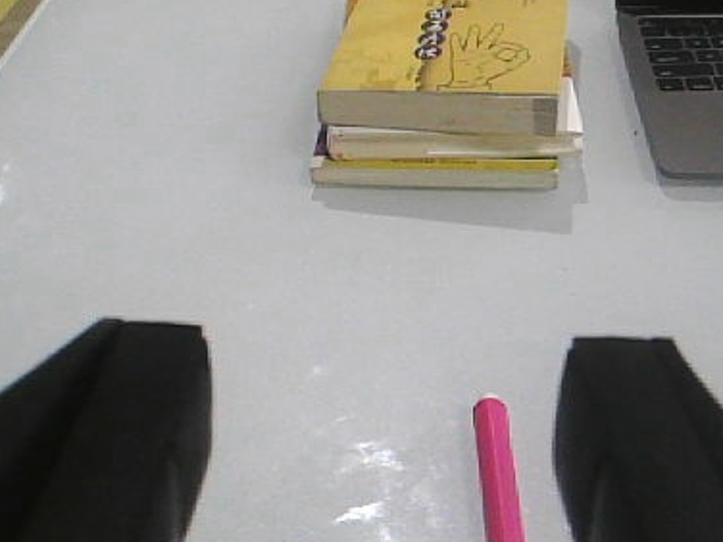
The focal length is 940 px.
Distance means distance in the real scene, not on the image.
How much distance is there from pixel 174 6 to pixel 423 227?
358 mm

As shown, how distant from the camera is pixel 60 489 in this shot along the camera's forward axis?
0.086 metres

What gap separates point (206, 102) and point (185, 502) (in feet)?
1.957

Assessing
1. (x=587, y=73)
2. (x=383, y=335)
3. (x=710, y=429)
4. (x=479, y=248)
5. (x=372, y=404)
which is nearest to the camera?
(x=710, y=429)

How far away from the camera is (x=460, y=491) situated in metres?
0.428

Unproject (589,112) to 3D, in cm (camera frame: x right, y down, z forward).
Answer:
(15.6, -10.9, 63.6)

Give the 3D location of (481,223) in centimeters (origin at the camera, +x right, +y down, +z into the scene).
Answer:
(7.2, -2.8, 55.9)

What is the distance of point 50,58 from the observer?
2.403 ft

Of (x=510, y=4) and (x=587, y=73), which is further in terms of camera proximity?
(x=587, y=73)

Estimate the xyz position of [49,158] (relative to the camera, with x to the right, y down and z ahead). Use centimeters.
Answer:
(-20.9, -7.6, 63.5)

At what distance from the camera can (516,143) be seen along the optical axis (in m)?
0.563

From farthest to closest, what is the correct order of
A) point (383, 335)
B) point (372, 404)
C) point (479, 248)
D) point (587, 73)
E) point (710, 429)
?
point (587, 73) → point (479, 248) → point (383, 335) → point (372, 404) → point (710, 429)

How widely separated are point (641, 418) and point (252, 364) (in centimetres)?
40.4

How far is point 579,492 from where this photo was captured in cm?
10.3

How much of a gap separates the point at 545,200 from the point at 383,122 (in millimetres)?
110

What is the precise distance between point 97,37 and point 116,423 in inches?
28.17

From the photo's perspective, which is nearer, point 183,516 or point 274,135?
point 183,516

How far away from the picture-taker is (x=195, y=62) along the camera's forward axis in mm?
718

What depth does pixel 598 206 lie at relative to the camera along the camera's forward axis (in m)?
0.563

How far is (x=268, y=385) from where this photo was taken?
0.479m

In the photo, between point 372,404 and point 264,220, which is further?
point 264,220

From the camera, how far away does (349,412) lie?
46.3cm

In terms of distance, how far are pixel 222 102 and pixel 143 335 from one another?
1.905 ft
